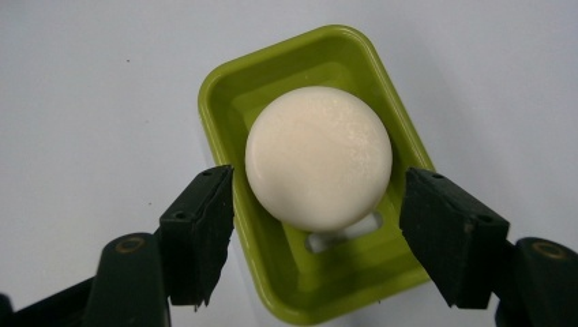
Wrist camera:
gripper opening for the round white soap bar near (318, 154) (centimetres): 6.2
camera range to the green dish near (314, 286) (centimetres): 14.1
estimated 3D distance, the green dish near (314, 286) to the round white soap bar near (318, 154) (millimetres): 65
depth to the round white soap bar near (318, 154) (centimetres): 12.3
